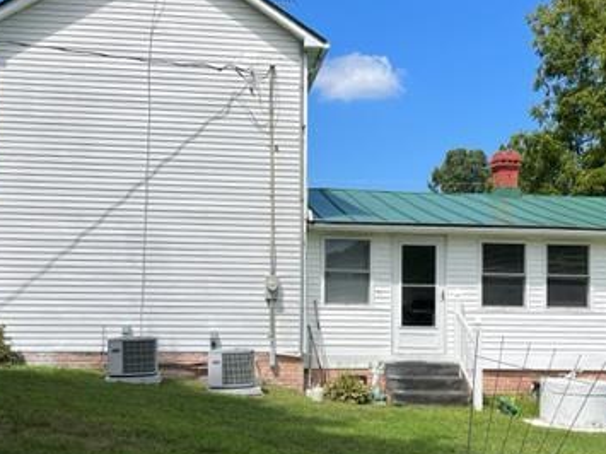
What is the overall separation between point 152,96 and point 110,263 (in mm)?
3087

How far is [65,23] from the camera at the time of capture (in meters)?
14.9

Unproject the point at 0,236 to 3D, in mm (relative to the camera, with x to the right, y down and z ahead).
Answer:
(-5193, 165, 14283)

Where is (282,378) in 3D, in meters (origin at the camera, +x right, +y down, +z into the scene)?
(-0.37, 2.71, 14.77)

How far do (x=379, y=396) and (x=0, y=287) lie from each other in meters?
6.75

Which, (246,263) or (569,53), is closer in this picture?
(246,263)

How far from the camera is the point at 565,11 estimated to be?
28473 mm

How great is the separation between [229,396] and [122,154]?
15.9 feet

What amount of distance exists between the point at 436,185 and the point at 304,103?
51517mm

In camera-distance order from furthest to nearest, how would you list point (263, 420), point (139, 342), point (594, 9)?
point (594, 9) → point (139, 342) → point (263, 420)

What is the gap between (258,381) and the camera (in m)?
14.2

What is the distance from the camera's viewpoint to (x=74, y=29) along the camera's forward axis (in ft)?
48.9

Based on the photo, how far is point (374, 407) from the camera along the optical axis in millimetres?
13278

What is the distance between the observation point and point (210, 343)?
47.2 ft

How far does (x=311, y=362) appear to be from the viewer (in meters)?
15.1

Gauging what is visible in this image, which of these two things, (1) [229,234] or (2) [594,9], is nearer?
(1) [229,234]

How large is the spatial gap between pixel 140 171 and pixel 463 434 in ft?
24.7

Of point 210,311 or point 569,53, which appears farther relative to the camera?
point 569,53

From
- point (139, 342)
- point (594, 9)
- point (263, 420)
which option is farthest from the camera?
point (594, 9)

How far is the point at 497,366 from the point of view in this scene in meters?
15.0

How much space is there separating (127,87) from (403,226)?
18.1ft

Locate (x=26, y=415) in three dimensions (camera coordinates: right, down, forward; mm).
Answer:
(-2984, 2036, 8891)

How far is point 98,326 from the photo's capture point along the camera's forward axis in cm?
1446
